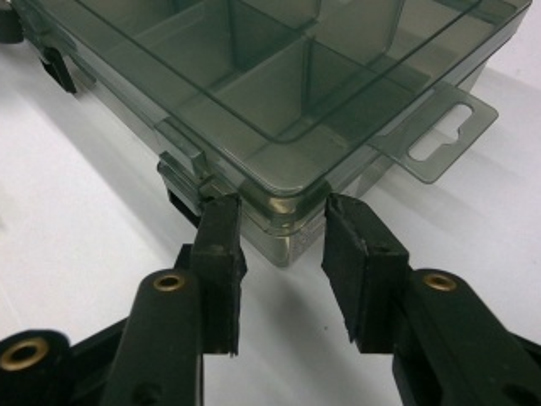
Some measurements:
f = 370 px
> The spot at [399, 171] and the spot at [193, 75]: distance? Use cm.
It comes to 10.4 cm.
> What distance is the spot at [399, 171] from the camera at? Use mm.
Around 155 mm.
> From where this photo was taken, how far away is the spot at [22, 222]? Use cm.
I'd say 14.7 cm.
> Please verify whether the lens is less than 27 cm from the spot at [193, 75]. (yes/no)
yes
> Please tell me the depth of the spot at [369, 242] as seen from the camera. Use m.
Estimated at 0.071 m.
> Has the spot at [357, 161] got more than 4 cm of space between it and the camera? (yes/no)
yes
